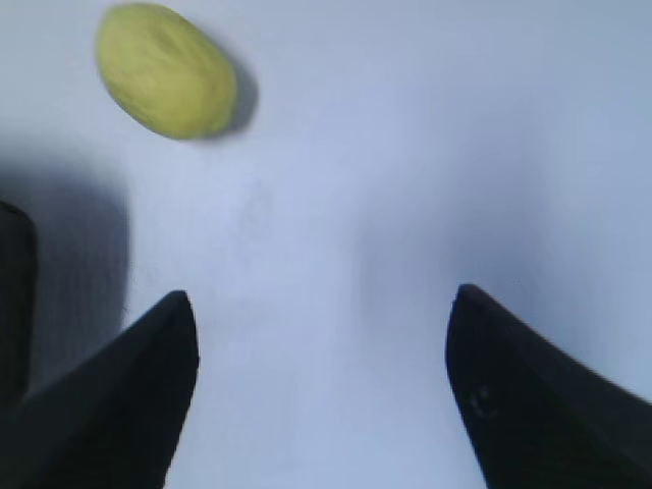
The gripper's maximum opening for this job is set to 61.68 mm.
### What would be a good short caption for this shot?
Gripper above a pale surface with a yellow-green object

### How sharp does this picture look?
Soft and blurry

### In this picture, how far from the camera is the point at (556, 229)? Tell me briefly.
That's 11.9 in.

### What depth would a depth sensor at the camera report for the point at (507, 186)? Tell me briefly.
The point at (507, 186) sits about 11.8 in away.

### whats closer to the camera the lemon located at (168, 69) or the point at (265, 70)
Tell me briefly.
I'd say the lemon located at (168, 69).

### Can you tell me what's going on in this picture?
A yellow-green, lemon-like object lies on a pale surface, with two dark gripper fingers at the bottom and part of a dark object at the left edge.

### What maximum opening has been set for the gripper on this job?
The maximum opening is set to 61.68 mm.

